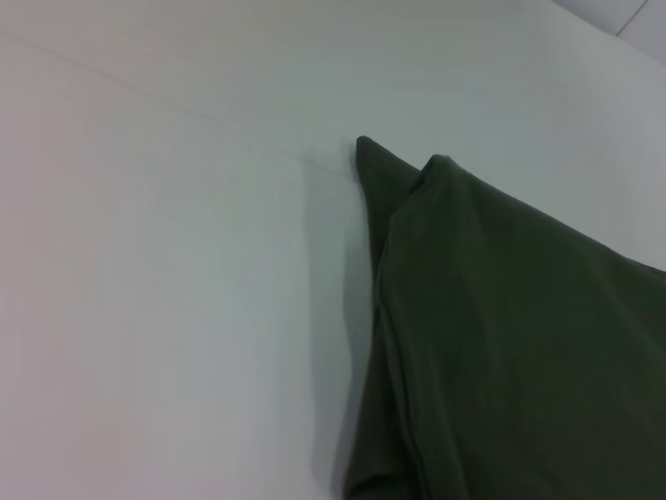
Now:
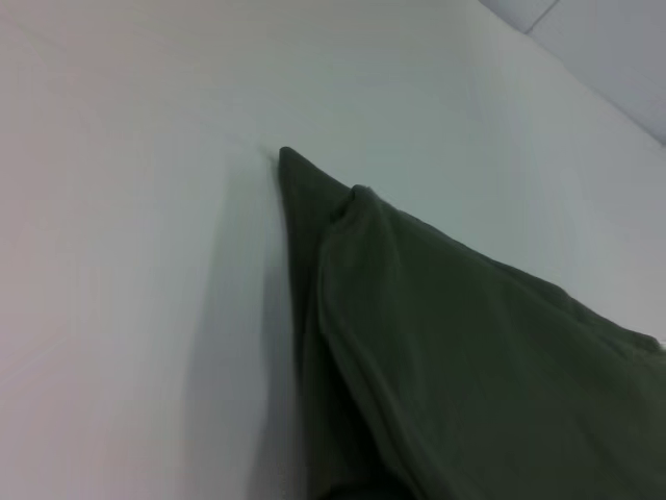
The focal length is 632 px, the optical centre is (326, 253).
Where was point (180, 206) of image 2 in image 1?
[253, 236]
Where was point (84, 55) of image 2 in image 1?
[153, 92]
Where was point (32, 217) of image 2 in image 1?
[98, 255]
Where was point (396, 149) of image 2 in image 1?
[488, 163]
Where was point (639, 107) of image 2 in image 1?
out of view
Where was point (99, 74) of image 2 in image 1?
[168, 109]
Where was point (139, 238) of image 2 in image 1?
[211, 271]
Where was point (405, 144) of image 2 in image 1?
[497, 157]
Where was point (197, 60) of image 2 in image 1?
[268, 89]
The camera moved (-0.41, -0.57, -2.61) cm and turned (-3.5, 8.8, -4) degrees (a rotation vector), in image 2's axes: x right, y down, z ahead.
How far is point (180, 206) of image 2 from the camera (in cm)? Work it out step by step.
In image 1: (253, 236)
Lens distortion: small
Without the rotation = (253, 236) rotated by (3.5, -8.8, 4) degrees = (154, 187)
Shift in x = 154 - 180 = -26 px
Pixels from centre = 154 - 326 = -172 px
Depth = (focal length * move right - pixels from centre * move ahead) / shift = (632 * (-0.41) - (-172) * (-2.61)) / (-26) = (-259.12 - 448.92) / (-26) = -708.04 / (-26) = 27.2 cm
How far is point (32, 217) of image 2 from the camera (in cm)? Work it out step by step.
In image 1: (98, 255)
Lens distortion: small
Without the rotation = (98, 255) rotated by (3.5, -8.8, 4) degrees = (-18, 194)
Shift in x = -18 - 32 = -50 px
Pixels from centre = -18 - 326 = -344 px
Depth = (focal length * move right - pixels from centre * move ahead) / shift = (632 * (-0.41) - (-344) * (-2.61)) / (-50) = (-259.12 - 897.84) / (-50) = -1156.96 / (-50) = 23.1 cm
